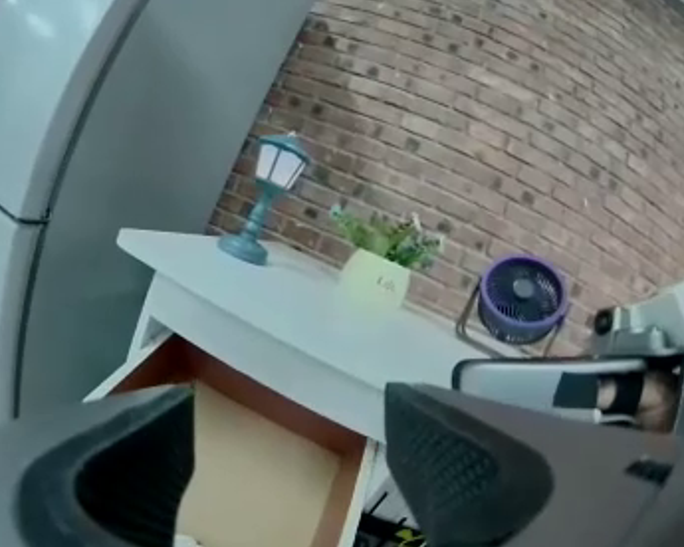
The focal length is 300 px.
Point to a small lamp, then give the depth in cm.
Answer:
(278, 171), 36.6 cm

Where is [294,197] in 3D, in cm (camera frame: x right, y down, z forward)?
(-12.9, -21.2, 80.2)

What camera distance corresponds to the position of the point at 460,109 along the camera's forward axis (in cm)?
76.0

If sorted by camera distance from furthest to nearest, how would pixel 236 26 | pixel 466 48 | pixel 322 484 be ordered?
pixel 466 48, pixel 236 26, pixel 322 484

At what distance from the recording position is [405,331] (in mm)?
418

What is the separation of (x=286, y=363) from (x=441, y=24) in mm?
1022

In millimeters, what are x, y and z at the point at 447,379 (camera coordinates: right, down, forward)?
(88, 88, 243)

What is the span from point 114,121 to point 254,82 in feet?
1.377

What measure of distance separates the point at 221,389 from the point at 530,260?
56.1 centimetres

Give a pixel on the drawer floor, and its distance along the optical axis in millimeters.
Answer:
(262, 504), 312 millimeters

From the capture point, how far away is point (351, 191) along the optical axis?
2.608 ft

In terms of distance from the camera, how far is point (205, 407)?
1.249 feet

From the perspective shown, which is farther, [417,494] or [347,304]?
[347,304]

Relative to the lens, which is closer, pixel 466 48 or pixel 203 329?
pixel 203 329

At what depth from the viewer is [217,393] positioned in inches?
16.01

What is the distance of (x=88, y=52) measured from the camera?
217 millimetres

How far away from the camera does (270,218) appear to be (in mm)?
810

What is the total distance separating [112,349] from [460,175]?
973 millimetres

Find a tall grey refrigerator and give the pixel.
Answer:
(114, 74)

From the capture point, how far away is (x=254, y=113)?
0.703 meters
